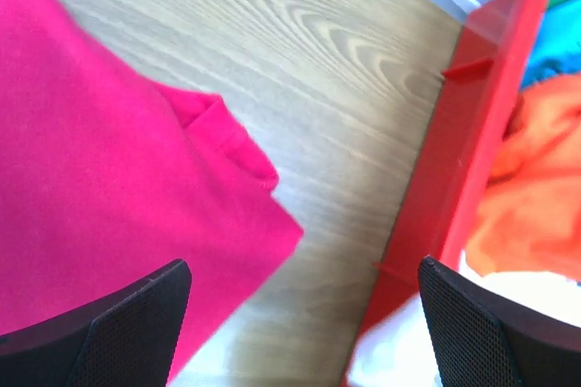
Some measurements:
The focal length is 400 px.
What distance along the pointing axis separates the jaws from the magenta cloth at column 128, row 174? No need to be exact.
3 in
